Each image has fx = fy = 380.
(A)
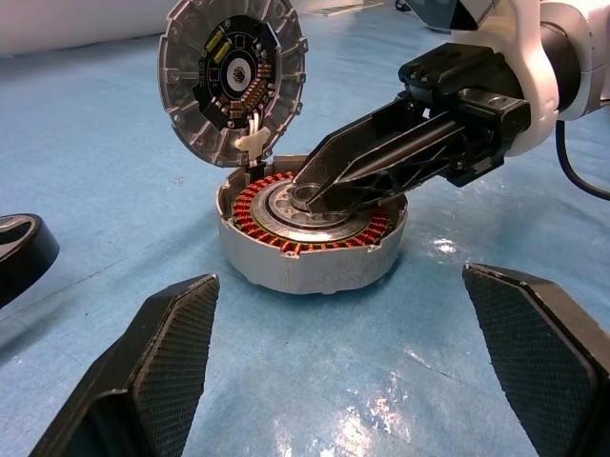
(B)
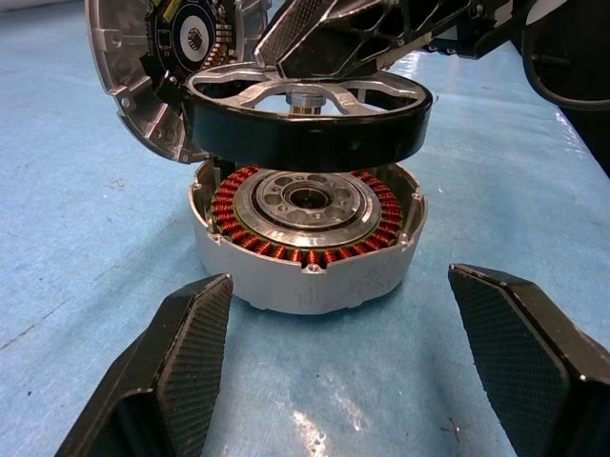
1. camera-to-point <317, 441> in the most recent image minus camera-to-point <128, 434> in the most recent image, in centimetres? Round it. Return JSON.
{"estimate_cm": 5}
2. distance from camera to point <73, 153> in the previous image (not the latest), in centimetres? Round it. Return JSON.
{"estimate_cm": 27}
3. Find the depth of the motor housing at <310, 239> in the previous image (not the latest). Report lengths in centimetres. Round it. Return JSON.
{"estimate_cm": 16}
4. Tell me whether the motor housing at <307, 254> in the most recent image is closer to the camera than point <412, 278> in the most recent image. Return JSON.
{"estimate": true}
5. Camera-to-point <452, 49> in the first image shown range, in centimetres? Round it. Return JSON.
{"estimate_cm": 17}
